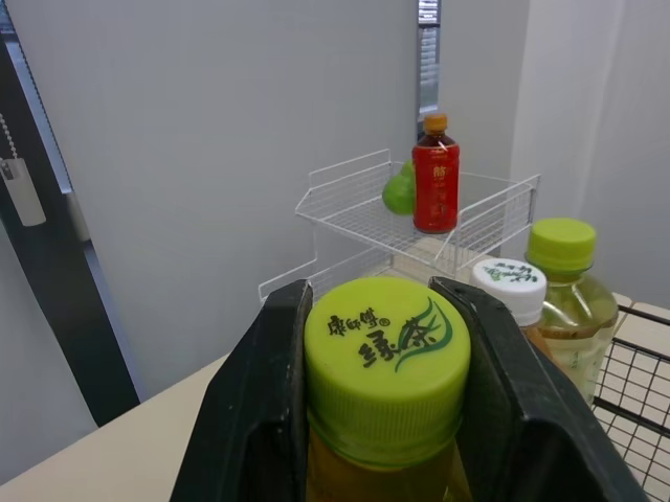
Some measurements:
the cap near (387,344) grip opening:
0.027 m
